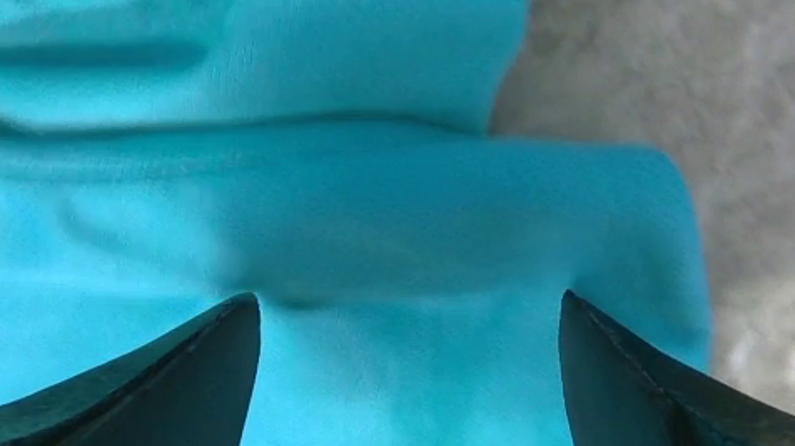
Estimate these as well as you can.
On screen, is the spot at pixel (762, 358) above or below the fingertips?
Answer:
below
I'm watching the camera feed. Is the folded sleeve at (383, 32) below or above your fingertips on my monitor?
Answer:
above
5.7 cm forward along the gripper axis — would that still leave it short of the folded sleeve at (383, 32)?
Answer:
no
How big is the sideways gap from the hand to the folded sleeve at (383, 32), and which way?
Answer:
left 0.3 cm
